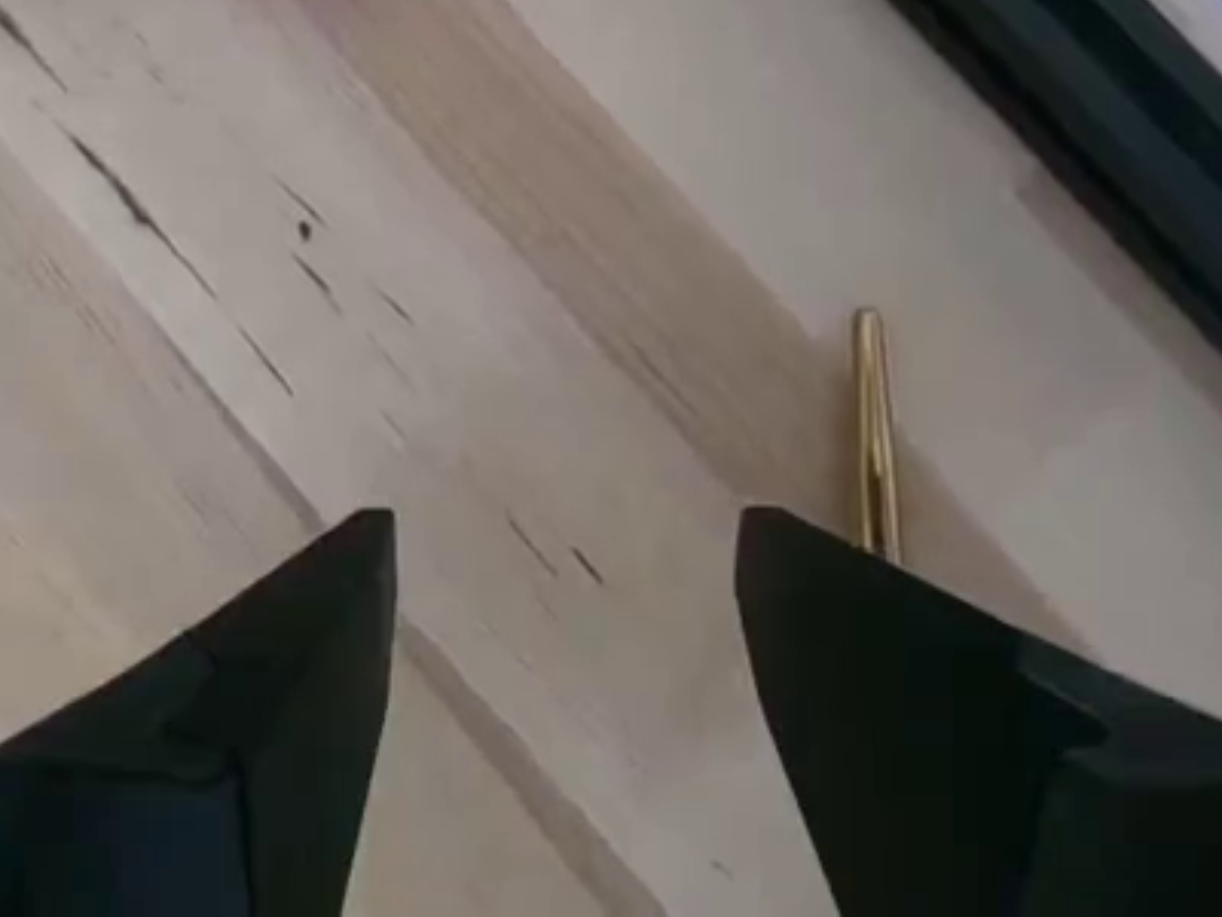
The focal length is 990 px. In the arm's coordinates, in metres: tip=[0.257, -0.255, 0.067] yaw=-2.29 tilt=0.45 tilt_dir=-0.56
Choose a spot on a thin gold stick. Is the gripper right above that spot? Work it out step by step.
Thin gold stick: at (875, 429)
Going straight down, the gripper lands at: (556, 511)
Error right in the picture ≈ 0.056 m
Error up in the picture ≈ 0.015 m
Picture right, in the arm's axes = (cos(yaw), sin(yaw)) = (cos(-2.29), sin(-2.29)) = (-0.659, -0.752)
Picture up, in the arm's axes = (-sin(yaw), cos(yaw)) = (0.752, -0.659)
Move = error right · picture right + error up · picture up = 0.056 · (-0.659, -0.752) + 0.015 · (0.752, -0.659) = (-0.026, -0.052) m
Goal = tip + move = (0.257, -0.255) + (-0.026, -0.052) = (0.231, -0.307) m
Length of the move = √((-0.026)² + (-0.052)²) = 0.058 m
Lined up (within 0.02 m)? 0.058 ≥ 0.02, so no
